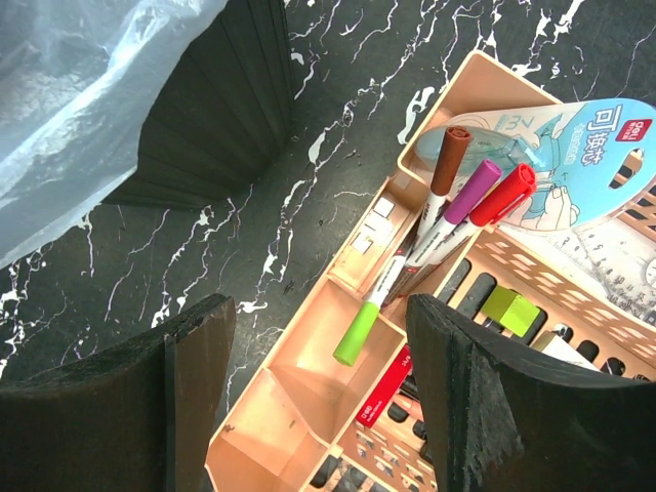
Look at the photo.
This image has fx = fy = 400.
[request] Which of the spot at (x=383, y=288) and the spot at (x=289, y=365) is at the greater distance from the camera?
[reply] The spot at (x=289, y=365)
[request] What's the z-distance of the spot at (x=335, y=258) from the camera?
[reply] About 28.2 centimeters
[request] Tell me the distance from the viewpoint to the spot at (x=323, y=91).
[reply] About 32.9 centimeters
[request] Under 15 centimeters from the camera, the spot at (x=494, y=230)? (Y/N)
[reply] N
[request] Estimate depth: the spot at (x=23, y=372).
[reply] About 33.7 centimeters
